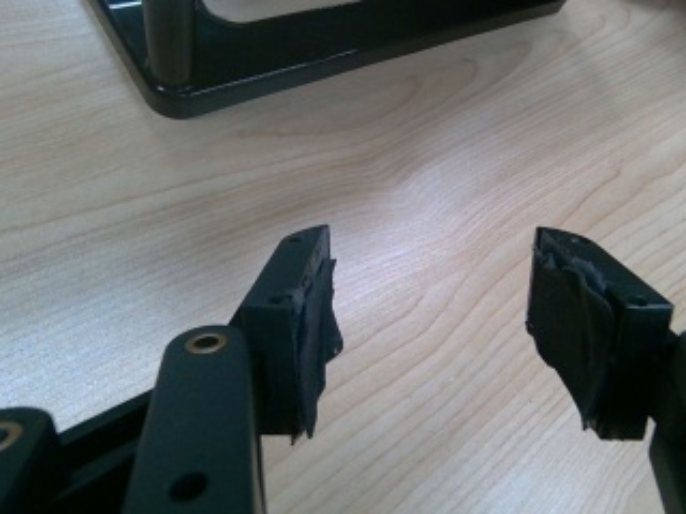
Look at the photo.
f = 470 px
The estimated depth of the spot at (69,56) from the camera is 19 cm.
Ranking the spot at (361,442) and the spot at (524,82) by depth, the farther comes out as the spot at (524,82).
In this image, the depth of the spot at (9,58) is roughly 18 cm.
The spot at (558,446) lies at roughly 19 cm from the camera.
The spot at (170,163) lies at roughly 18 cm from the camera.
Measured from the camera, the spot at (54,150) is 17 cm away.
